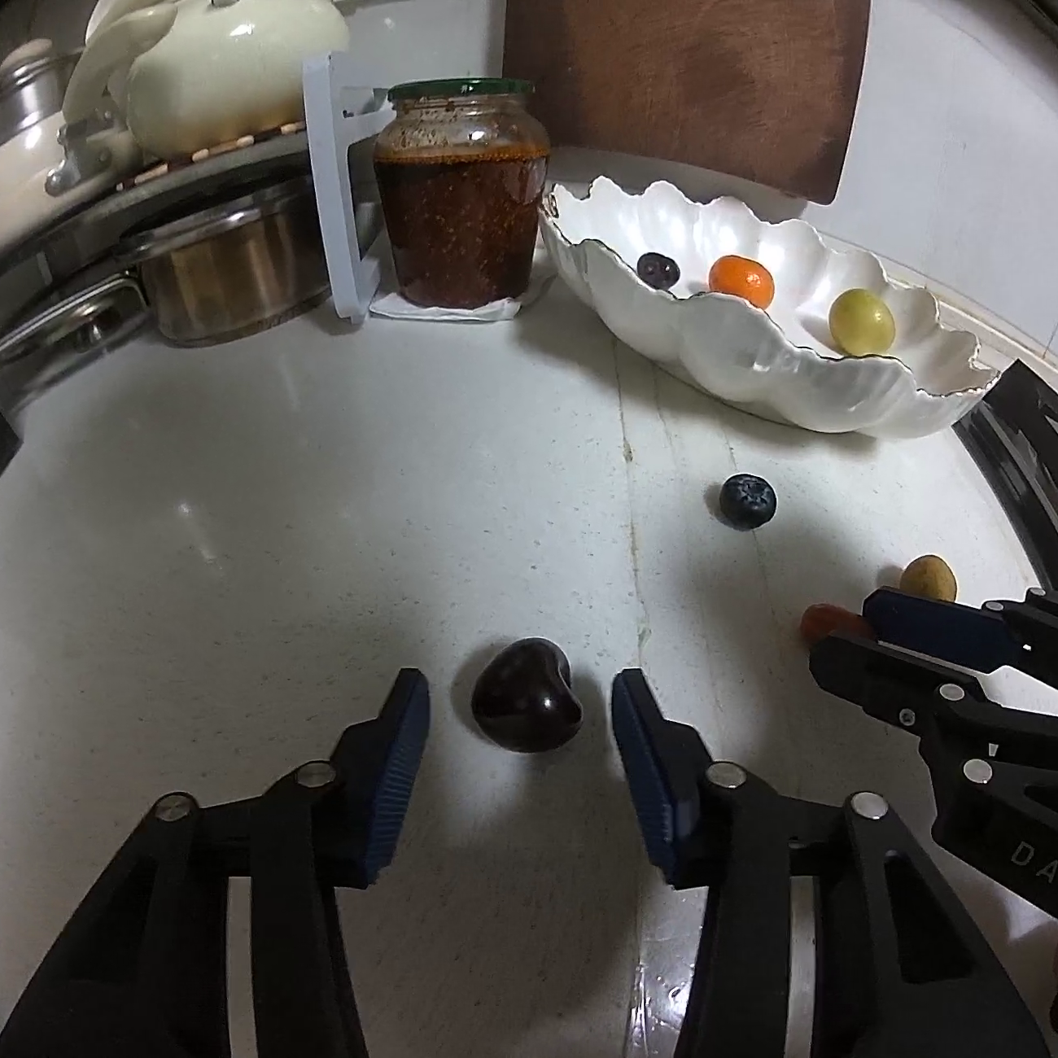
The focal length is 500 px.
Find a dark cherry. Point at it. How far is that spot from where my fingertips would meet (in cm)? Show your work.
Where the fingertips would meet: at (517, 682), depth ~ 13.1 cm
Dark cherry: at (522, 699), depth ~ 11.4 cm
Forward = object depth - fingertip depth = 11.4 - 13.1 = -1.7 cm
Right of the fingertips ~ 0.1 cm
Down from the fingertips ~ 0.0 cm
Distance = sqrt(forward**2 + right**2 + down**2) = sqrt((-1.7)**2 + 0.1**2 + 0.0**2) = 1.7 cm
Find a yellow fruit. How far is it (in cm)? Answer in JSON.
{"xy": [861, 325], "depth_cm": 23.8}
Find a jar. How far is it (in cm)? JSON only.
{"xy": [464, 152], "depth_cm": 19.3}
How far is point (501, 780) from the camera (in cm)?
12.2
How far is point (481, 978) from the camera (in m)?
0.09
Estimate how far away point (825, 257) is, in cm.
28.9
